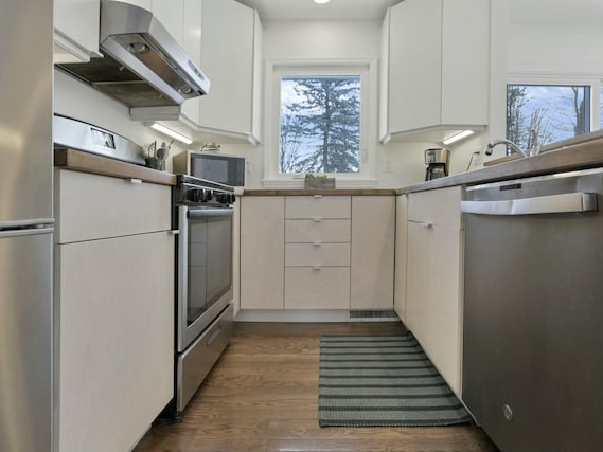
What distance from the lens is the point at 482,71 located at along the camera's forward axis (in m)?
2.48

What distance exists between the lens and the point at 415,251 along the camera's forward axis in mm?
2105

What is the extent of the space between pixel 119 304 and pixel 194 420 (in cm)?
68

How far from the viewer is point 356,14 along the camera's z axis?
3008 millimetres

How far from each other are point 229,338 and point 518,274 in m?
1.66

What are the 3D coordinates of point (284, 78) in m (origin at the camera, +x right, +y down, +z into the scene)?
(-0.14, -1.25, 3.21)

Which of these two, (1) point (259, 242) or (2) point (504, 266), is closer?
(2) point (504, 266)

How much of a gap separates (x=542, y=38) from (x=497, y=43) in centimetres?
107

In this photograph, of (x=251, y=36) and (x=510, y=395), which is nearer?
(x=510, y=395)

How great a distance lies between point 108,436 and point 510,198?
127 cm

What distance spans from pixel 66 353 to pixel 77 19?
1.02m

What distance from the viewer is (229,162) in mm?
2659

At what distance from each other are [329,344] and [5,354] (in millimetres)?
1839

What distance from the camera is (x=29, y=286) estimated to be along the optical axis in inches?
28.4

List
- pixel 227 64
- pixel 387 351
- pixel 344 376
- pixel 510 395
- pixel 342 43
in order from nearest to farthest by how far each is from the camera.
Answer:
pixel 510 395, pixel 344 376, pixel 387 351, pixel 227 64, pixel 342 43

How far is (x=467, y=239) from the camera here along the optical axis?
1.35 meters

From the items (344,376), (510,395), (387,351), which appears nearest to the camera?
(510,395)

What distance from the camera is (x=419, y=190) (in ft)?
6.64

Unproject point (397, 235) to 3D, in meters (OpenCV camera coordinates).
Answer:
(0.66, 0.07, 2.58)

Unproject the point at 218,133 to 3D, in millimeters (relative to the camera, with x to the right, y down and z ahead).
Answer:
(-577, -645, 2639)

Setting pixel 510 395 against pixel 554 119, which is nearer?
pixel 510 395

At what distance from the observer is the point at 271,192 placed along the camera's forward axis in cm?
263

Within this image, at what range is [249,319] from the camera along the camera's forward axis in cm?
278
